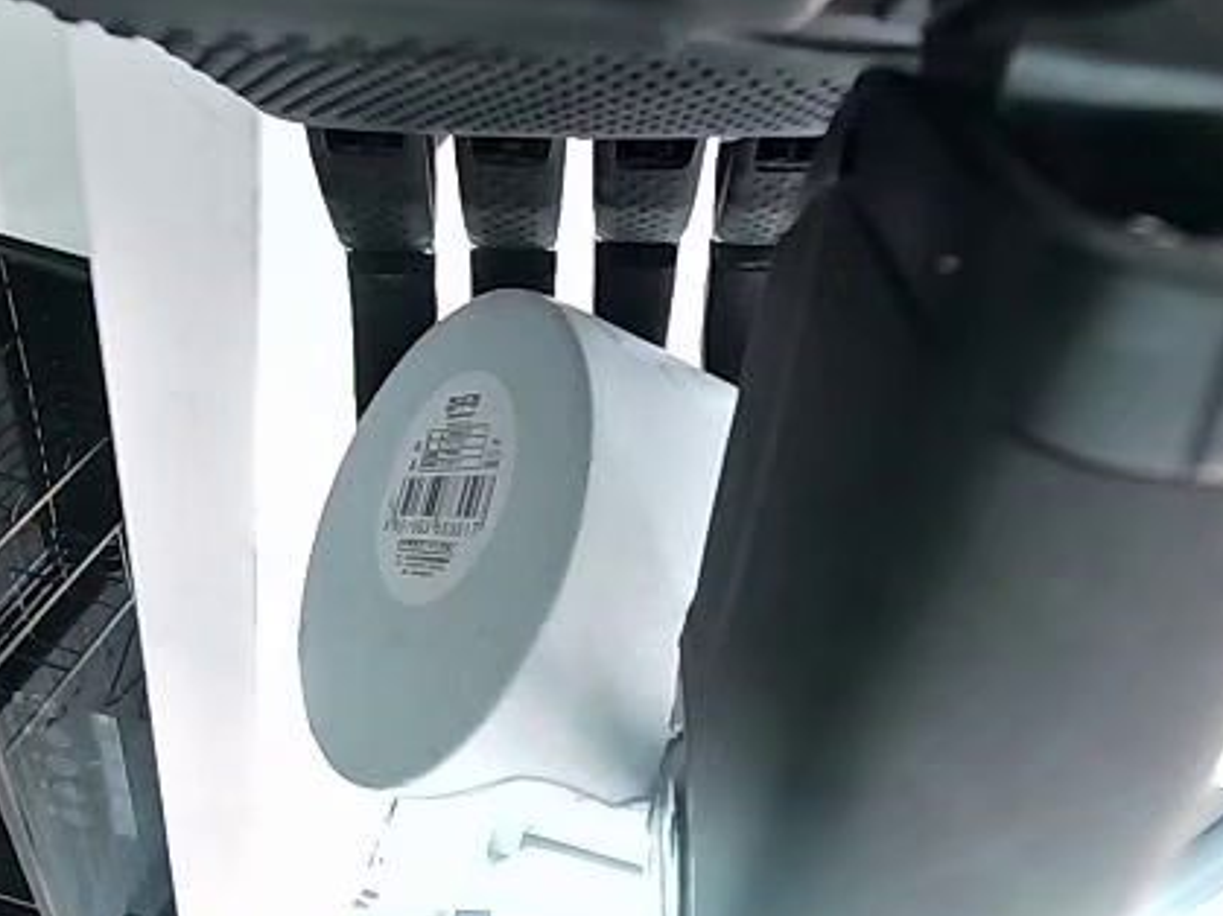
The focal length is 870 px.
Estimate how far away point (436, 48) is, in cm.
6.8
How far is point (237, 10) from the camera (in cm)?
5.7
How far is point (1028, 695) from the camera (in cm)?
4.8
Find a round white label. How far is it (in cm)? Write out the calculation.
Position in the image: (456, 462)
Edges: (409, 601), (485, 374)
Size in the image = √((485 - 409)² + (601 - 374)²) = 239 px
Real size ≈ 3.0 cm
Depth = focal length · real size / size in the image = 870 · 3.0 / 239 = 10.9 cm
